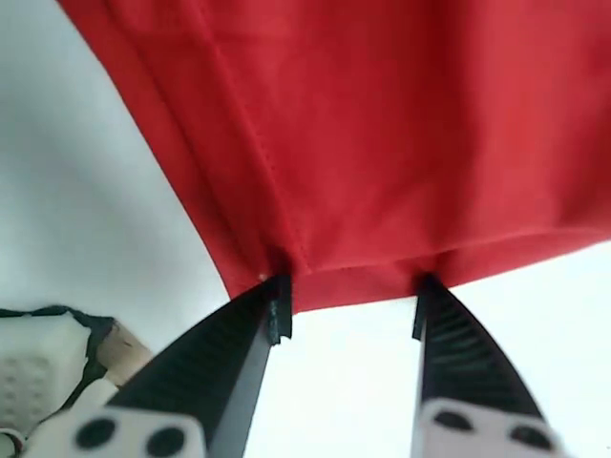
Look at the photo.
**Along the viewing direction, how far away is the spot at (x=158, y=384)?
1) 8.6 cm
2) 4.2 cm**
1)

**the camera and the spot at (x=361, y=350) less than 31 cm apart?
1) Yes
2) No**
1)

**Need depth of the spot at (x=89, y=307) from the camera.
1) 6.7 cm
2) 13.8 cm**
2)

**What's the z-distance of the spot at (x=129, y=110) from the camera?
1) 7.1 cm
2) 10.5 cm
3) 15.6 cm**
2)

